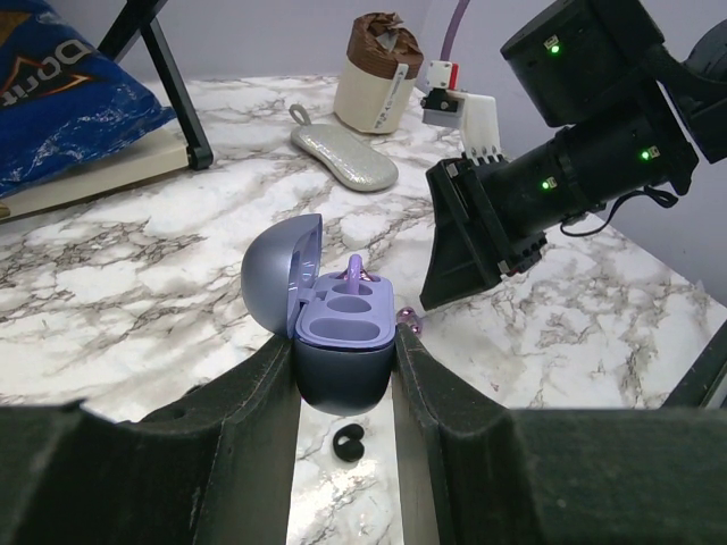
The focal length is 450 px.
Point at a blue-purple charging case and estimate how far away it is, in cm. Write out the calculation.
Position in the image: (342, 329)
Opposite edges: (274, 225), (382, 397)
Apparent span = √((382 - 274)² + (397 - 225)²) = 203 px
Real span ≈ 5.7 cm
Depth = focal length × real span / apparent span = 450 × 5.7 / 203 = 12.6 cm
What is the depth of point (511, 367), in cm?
41.3
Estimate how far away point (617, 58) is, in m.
0.24
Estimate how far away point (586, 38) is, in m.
0.24
